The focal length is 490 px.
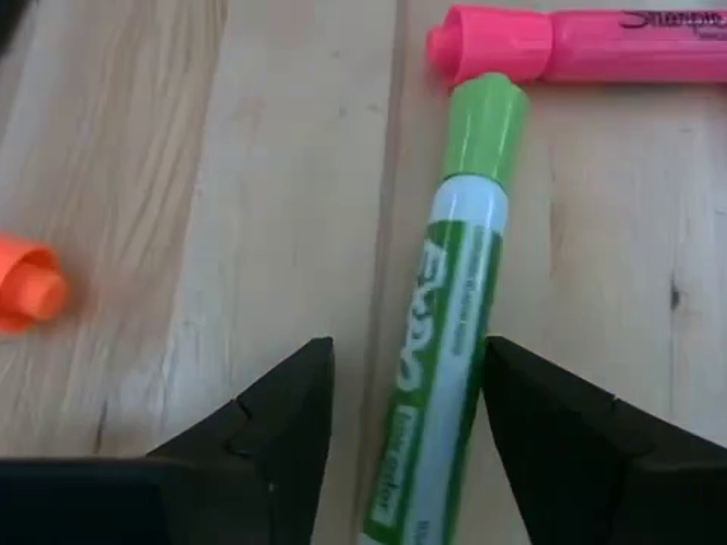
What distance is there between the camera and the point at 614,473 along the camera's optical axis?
0.196ft

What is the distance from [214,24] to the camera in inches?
4.24

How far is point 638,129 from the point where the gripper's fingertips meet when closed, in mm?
74

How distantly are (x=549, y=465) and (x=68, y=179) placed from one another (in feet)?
0.338

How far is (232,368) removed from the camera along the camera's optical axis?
8.9 centimetres

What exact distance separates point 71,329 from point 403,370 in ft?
0.196

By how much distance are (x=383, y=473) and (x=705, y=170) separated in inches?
3.84

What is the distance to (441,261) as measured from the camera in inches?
3.49

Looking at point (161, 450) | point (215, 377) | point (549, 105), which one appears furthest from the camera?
point (549, 105)

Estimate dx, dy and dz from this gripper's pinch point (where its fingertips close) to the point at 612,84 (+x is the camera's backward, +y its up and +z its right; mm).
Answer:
(-3, 63, 46)

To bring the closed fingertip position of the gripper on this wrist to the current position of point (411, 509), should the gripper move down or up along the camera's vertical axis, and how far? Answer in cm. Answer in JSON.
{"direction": "down", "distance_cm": 2.0}

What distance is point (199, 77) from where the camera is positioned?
105mm

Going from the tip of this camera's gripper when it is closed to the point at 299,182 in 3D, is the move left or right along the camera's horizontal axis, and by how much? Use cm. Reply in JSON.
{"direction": "left", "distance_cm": 2.4}

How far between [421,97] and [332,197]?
0.099ft

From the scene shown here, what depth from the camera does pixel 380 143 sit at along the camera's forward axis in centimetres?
10.1

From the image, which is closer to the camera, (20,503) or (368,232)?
(20,503)

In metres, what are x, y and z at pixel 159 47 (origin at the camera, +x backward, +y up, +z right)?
(-0.105, 0.048, -0.044)

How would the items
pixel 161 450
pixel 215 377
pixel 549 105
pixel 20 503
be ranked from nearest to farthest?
1. pixel 20 503
2. pixel 161 450
3. pixel 215 377
4. pixel 549 105

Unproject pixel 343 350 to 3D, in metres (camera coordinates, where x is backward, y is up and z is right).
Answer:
(-0.094, -0.015, -0.004)

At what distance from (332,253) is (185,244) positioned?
0.029 m

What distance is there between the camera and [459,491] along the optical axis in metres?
0.085

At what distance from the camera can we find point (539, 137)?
10.7cm

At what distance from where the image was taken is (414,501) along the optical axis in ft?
0.267

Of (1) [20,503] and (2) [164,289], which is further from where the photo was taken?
(2) [164,289]

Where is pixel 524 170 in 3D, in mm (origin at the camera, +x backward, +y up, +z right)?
(-105, 22, 35)

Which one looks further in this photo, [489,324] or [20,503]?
[489,324]

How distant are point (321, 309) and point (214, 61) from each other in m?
0.059
